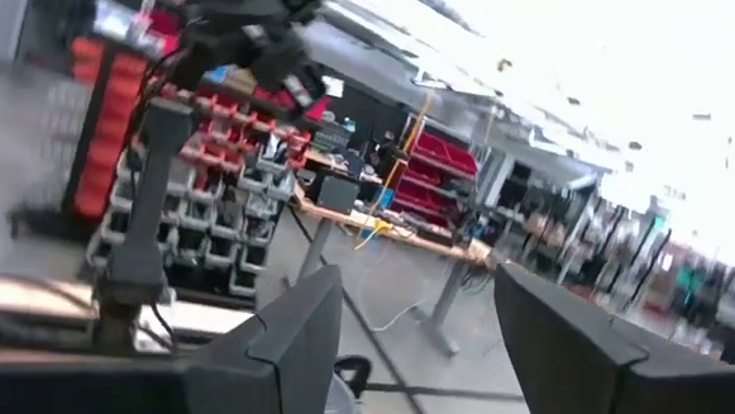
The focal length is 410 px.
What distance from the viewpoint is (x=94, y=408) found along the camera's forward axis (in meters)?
0.036

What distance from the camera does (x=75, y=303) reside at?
26.96 inches

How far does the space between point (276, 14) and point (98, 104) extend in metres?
2.431

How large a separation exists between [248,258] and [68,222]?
108.6 cm

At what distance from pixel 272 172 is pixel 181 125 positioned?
158.3 centimetres

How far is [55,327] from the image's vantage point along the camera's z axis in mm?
603

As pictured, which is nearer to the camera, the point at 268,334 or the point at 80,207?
the point at 268,334

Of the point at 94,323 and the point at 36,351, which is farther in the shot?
the point at 94,323

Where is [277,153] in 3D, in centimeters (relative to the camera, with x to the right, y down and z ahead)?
(-48.4, -28.7, 222.1)

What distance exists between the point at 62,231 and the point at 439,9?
4.139 m

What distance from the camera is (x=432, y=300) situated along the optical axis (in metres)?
3.880

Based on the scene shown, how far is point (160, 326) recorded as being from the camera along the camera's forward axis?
0.674 meters

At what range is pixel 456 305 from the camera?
406.0cm

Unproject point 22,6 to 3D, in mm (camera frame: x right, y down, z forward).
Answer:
(-4087, -2366, 4890)

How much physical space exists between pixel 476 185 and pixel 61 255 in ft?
15.360

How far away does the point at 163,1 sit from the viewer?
380.2 centimetres

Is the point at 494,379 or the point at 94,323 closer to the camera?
the point at 94,323

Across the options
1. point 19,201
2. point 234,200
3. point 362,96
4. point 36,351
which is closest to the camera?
point 36,351

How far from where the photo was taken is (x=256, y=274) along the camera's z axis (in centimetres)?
239.5

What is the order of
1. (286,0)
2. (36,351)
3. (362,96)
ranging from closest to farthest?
(286,0) → (36,351) → (362,96)

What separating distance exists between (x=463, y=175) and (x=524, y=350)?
5.678 m

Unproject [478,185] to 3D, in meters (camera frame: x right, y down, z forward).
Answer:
(1.554, -0.298, 5.652)

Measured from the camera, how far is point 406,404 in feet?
7.332
